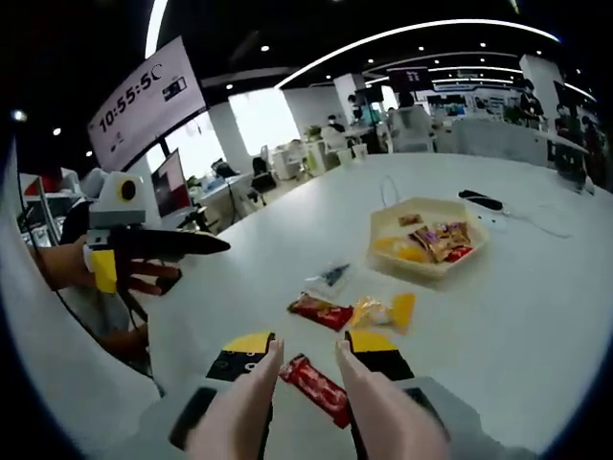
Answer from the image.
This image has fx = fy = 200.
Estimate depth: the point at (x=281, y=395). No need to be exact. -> The depth is 21 cm.
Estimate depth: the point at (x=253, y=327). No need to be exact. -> The depth is 34 cm.
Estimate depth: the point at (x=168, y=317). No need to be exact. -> The depth is 38 cm.
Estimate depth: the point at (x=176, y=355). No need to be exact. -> The depth is 28 cm.
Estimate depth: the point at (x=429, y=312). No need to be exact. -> The depth is 28 cm.
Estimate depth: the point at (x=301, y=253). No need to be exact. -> The depth is 56 cm.
